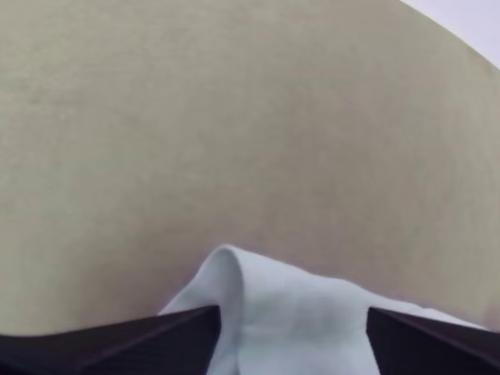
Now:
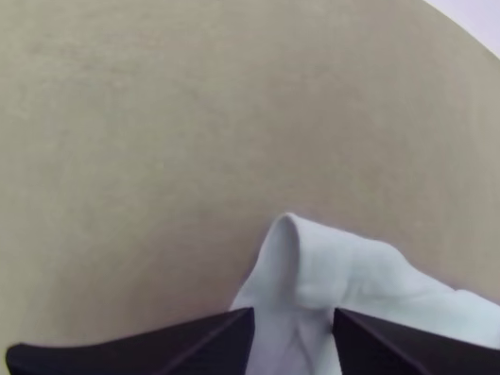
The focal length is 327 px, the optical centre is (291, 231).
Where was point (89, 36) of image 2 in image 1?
[38, 67]
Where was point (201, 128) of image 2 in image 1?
[143, 156]
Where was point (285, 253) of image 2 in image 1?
[227, 287]
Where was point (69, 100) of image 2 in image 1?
[20, 135]
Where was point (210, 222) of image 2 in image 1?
[153, 251]
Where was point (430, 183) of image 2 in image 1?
[397, 196]
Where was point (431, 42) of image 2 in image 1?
[402, 42]
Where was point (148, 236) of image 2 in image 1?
[94, 267]
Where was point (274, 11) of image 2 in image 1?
[224, 24]
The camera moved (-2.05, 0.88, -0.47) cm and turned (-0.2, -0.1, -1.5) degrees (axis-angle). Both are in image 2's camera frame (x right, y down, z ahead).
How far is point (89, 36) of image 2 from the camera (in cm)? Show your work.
Match in image 1: (38, 67)
Lens distortion: too large to triangulate
Depth: about 9.7 cm
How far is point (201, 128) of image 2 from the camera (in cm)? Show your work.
Match in image 1: (143, 156)
Lens distortion: too large to triangulate
Depth: about 11.6 cm
